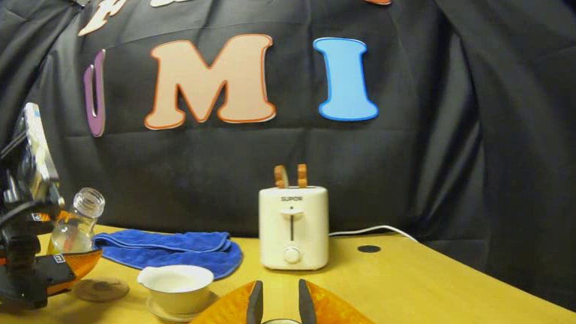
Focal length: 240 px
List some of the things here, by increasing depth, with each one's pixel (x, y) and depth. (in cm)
white toaster: [294, 229], 42.8 cm
blue towel: [215, 252], 50.5 cm
orange letter: [238, 68], 63.4 cm
blue letter: [348, 100], 64.3 cm

